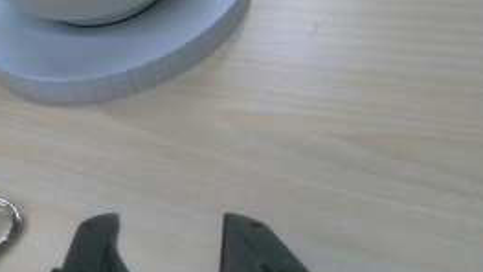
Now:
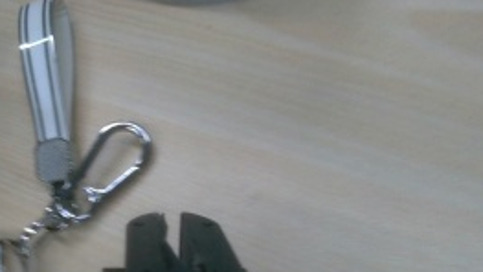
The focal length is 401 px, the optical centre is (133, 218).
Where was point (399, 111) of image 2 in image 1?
[217, 184]
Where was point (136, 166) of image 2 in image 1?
[6, 237]
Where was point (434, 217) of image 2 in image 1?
hidden
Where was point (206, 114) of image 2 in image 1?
[70, 191]
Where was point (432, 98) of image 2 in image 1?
[240, 173]
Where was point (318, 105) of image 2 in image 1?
[157, 181]
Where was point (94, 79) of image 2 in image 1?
out of view
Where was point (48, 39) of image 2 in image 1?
out of view
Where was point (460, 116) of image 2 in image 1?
[260, 187]
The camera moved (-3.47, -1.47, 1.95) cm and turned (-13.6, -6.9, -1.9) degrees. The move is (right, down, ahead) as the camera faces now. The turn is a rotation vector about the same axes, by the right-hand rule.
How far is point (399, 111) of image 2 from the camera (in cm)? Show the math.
Match in image 1: (217, 184)
Lens distortion: small
With the camera's turn undone = (217, 184) rotated by (13.6, 6.9, 1.9) degrees = (278, 85)
Parallax in x = 278 - 399 = -121 px
Pixels from centre = 278 - 133 = 145 px
Depth = (focal length * move right - pixels from centre * move ahead) / parallax = (401 * (-3.47) - 145 * 1.95) / (-121) = (-1391.47 - 282.75) / (-121) = -1674.22 / (-121) = 13.8 cm
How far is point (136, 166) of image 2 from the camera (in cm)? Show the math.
Match in image 1: (6, 237)
Lens distortion: small
With the camera's turn undone = (6, 237) rotated by (13.6, 6.9, 1.9) degrees = (57, 138)
Parallax in x = 57 - 136 = -79 px
Pixels from centre = 57 - 133 = -76 px
Depth = (focal length * move right - pixels from centre * move ahead) / parallax = (401 * (-3.47) - (-76) * 1.95) / (-79) = (-1391.47 - (-148.2)) / (-79) = -1243.27 / (-79) = 15.7 cm
